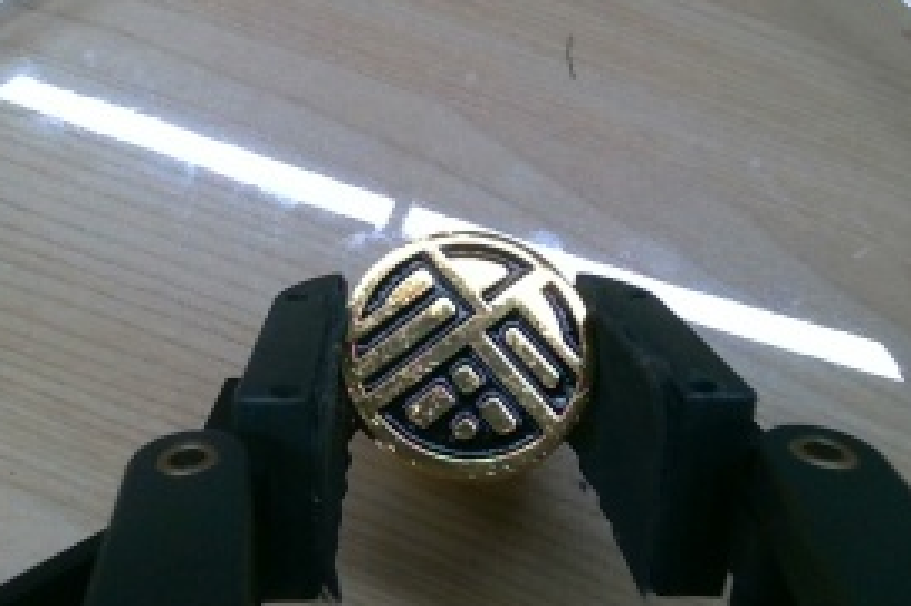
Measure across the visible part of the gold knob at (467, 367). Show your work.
True span ~ 2.9 cm
Edge pixels: (467, 236), (467, 477)
Span in pixels = 477 - 236 = 241 px
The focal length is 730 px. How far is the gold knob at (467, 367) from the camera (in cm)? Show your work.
Depth = focal length * true span / span in pixels = 730 * 2.9 / 241 = 8.8 cm
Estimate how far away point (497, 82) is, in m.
0.150
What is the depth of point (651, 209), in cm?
14.2
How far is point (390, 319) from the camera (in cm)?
8.9
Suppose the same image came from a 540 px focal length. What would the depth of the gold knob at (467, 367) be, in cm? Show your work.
Depth = focal length * true span / span in pixels = 540 * 2.9 / 241 = 6.5 cm
